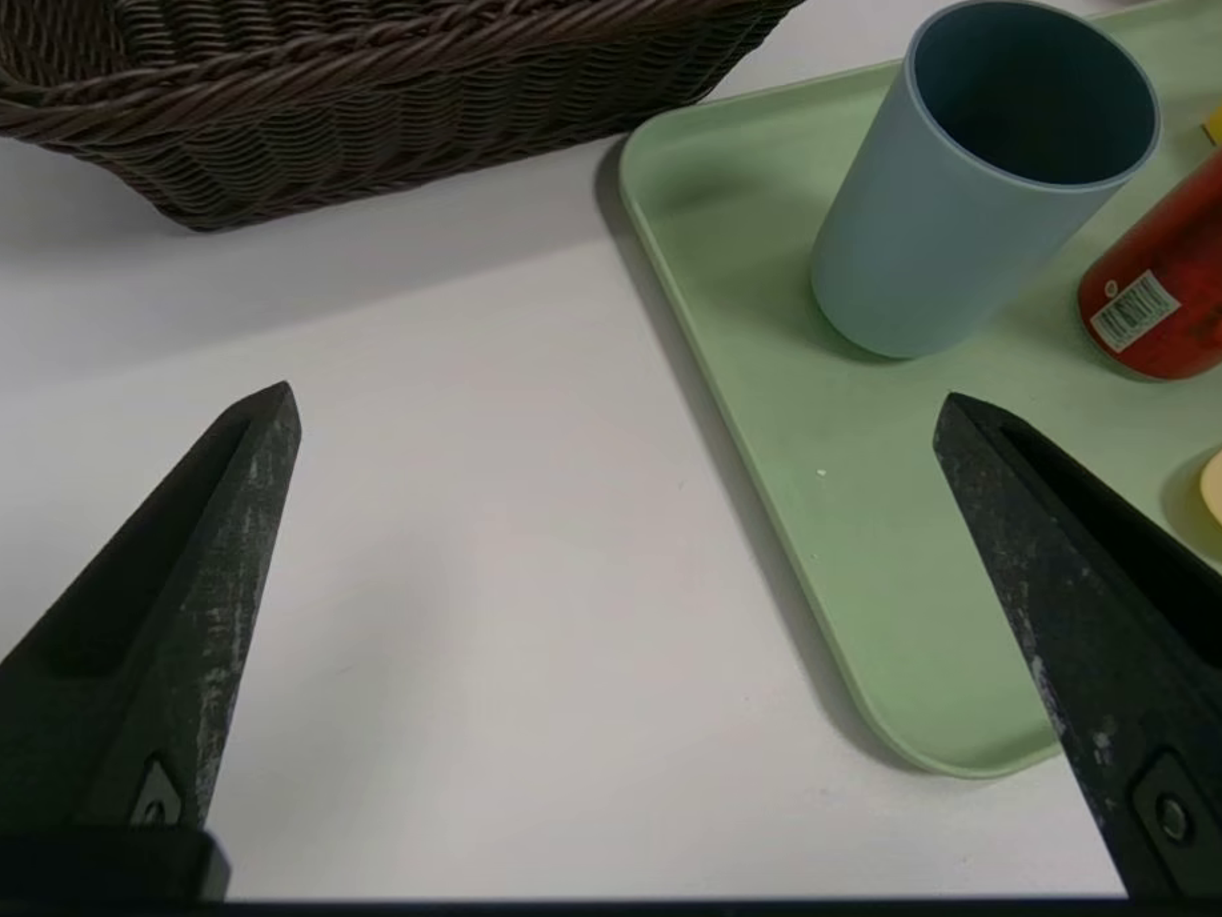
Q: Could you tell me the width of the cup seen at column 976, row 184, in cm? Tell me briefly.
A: In reality, the cup seen at column 976, row 184 is 6.9 centimetres wide.
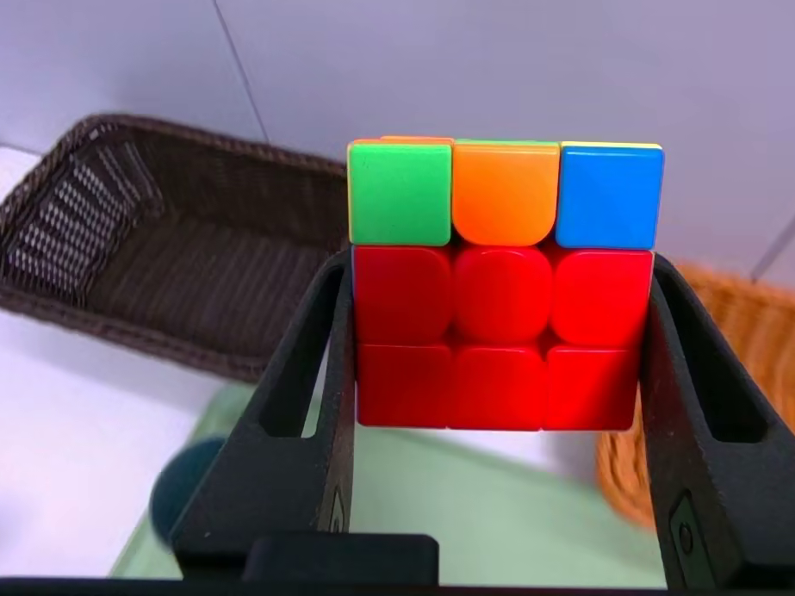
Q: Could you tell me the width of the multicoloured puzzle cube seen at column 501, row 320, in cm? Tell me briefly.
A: In reality, the multicoloured puzzle cube seen at column 501, row 320 is 6.0 centimetres wide.
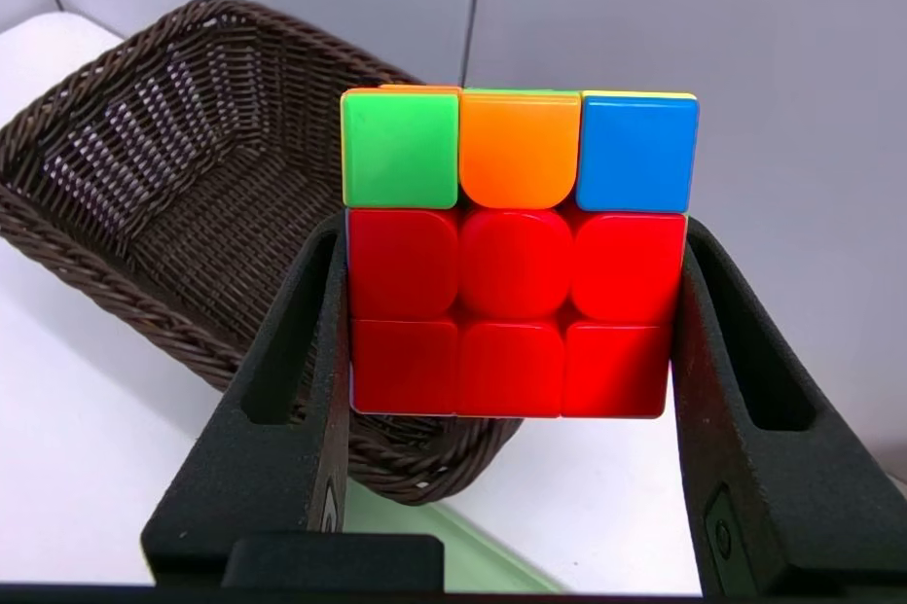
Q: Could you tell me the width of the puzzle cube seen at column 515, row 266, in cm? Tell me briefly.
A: In reality, the puzzle cube seen at column 515, row 266 is 6.0 centimetres wide.
